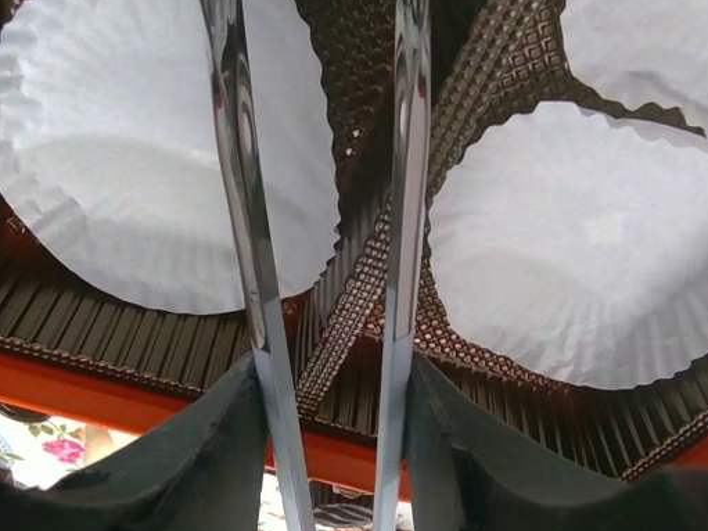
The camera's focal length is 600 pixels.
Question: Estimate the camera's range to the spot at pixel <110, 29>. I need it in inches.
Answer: about 5 inches

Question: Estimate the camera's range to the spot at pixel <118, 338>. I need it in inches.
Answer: about 7 inches

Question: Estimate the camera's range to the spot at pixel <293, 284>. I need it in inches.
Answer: about 7 inches

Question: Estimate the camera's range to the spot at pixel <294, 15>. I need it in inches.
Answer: about 5 inches

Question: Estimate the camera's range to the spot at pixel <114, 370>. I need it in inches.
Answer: about 6 inches

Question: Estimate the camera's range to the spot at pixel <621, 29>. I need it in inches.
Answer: about 5 inches

